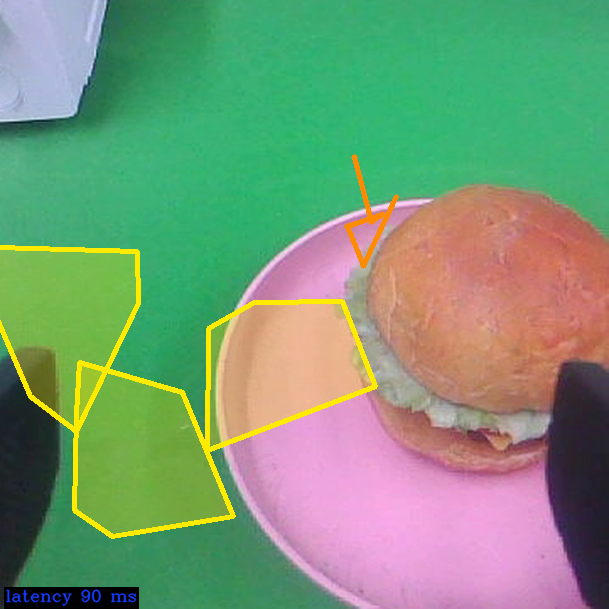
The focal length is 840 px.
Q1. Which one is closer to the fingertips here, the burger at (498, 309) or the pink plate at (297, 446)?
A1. the burger

